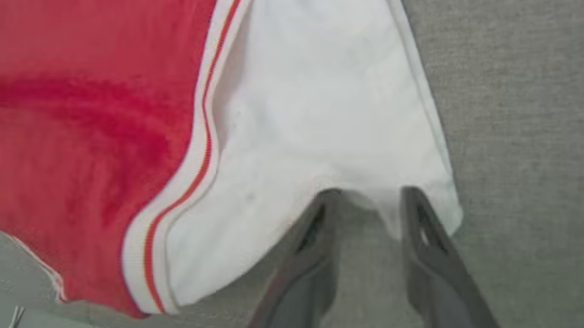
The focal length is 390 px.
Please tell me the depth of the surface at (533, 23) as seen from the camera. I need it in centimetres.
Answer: 11.8 cm
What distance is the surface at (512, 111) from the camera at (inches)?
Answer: 4.7 in
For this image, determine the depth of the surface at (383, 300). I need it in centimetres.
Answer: 13.7 cm
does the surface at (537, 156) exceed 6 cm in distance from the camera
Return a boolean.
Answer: true
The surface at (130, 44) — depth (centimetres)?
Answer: 19.2 cm
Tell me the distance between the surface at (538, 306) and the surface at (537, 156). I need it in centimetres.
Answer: 4.9 cm
